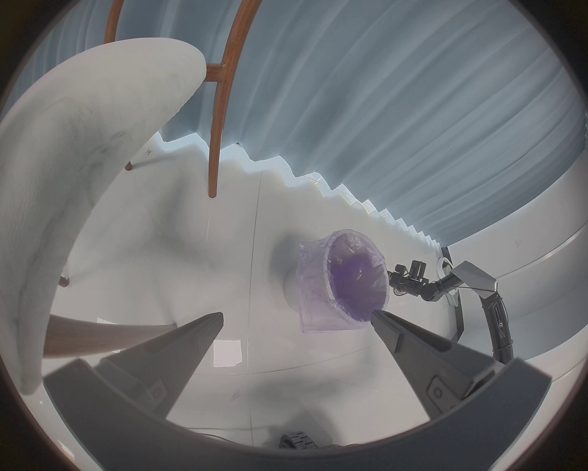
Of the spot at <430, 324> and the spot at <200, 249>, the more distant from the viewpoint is the spot at <430, 324>.
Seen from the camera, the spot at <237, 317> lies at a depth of 39.8 centimetres.
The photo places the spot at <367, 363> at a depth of 52.0 centimetres.
